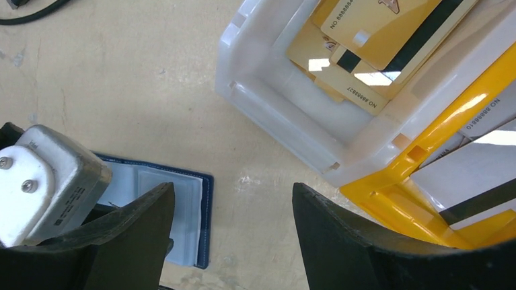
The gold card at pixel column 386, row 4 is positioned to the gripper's right.
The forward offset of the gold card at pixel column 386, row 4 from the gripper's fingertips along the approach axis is 12 cm.
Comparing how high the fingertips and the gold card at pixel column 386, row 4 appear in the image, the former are lower.
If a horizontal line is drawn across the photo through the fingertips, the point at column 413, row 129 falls above it.
